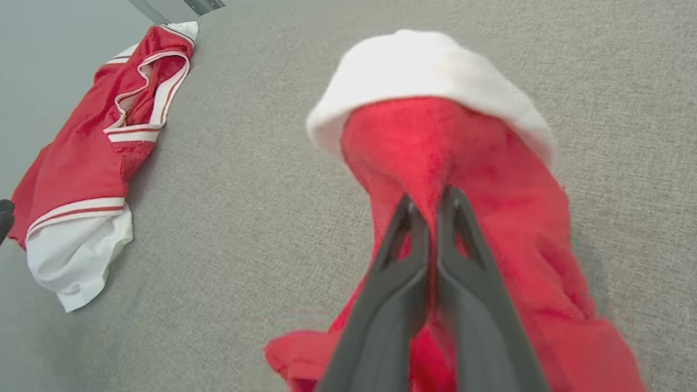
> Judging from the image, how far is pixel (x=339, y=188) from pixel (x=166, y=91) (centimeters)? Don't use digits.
thirty centimetres
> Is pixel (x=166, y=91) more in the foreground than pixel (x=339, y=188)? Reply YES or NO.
NO
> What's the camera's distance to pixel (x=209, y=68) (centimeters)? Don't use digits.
fifty-one centimetres
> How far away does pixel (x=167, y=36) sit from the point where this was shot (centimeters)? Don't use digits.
fifty-four centimetres
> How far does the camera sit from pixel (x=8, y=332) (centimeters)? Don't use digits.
forty-nine centimetres
